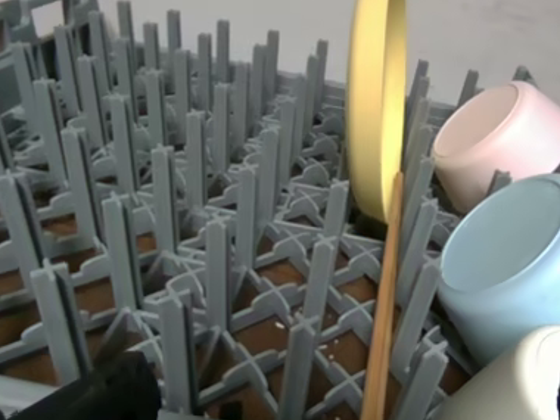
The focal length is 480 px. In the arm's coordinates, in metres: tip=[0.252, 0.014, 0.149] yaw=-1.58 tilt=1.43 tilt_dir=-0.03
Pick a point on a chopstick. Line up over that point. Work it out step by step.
Chopstick: at (385, 342)
Where the gripper would land: below the picture
Offset right in the picture: about 0.042 m
Offset up in the picture: about 0.121 m
Picture right, in the arm's axes = (cos(yaw), sin(yaw)) = (cos(-1.58), sin(-1.58)) = (-0.009, -1.000)
Picture up, in the arm's axes = (-sin(yaw), cos(yaw)) = (1.000, -0.009)
Move = offset right * picture right + offset up * picture up = 0.042 * (-0.009, -1.000) + 0.121 * (1.000, -0.009) = (0.121, -0.043) m
Target = tip + move = (0.252, 0.014) + (0.121, -0.043) = (0.373, -0.029) m
Length of the move = sqrt(0.121^2 + (-0.043)^2) = 0.128 m
Lined up before moving (within 0.02 m)? 0.128 >= 0.02, so no
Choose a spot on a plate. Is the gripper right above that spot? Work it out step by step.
Plate: at (378, 92)
Where the gripper would land: below the picture
Offset right in the picture: about 0.016 m
Offset up in the picture: about 0.190 m
Picture right, in the arm's axes = (cos(yaw), sin(yaw)) = (cos(-1.58), sin(-1.58)) = (-0.009, -1.000)
Picture up, in the arm's axes = (-sin(yaw), cos(yaw)) = (1.000, -0.009)
Move = offset right * picture right + offset up * picture up = 0.016 * (-0.009, -1.000) + 0.190 * (1.000, -0.009) = (0.190, -0.018) m
Target = tip + move = (0.252, 0.014) + (0.190, -0.018) = (0.442, -0.004) m
Length of the move = sqrt(0.190^2 + (-0.018)^2) = 0.191 m
Lined up (within 0.02 m)? 0.191 >= 0.02, so no
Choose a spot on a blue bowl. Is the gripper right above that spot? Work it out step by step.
Blue bowl: at (547, 261)
Where the gripper would land: below the picture
Offset right in the picture: about 0.101 m
Offset up in the picture: about 0.111 m
Picture right, in the arm's axes = (cos(yaw), sin(yaw)) = (cos(-1.58), sin(-1.58)) = (-0.009, -1.000)
Picture up, in the arm's axes = (-sin(yaw), cos(yaw)) = (1.000, -0.009)
Move = offset right * picture right + offset up * picture up = 0.101 * (-0.009, -1.000) + 0.111 * (1.000, -0.009) = (0.110, -0.102) m
Target = tip + move = (0.252, 0.014) + (0.110, -0.102) = (0.362, -0.088) m
Length of the move = sqrt(0.110^2 + (-0.102)^2) = 0.150 m
Lined up (within 0.02 m)? 0.150 >= 0.02, so no
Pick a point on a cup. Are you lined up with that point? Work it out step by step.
Cup: at (510, 416)
Where the gripper would land: below the picture
Offset right in the picture: about 0.071 m
Offset up in the picture: about 0.041 m
Picture right, in the arm's axes = (cos(yaw), sin(yaw)) = (cos(-1.58), sin(-1.58)) = (-0.009, -1.000)
Picture up, in the arm's axes = (-sin(yaw), cos(yaw)) = (1.000, -0.009)
Move = offset right * picture right + offset up * picture up = 0.071 * (-0.009, -1.000) + 0.041 * (1.000, -0.009) = (0.040, -0.071) m
Target = tip + move = (0.252, 0.014) + (0.040, -0.071) = (0.292, -0.057) m
Length of the move = sqrt(0.040^2 + (-0.071)^2) = 0.081 m
Lined up (within 0.02 m)? 0.081 >= 0.02, so no
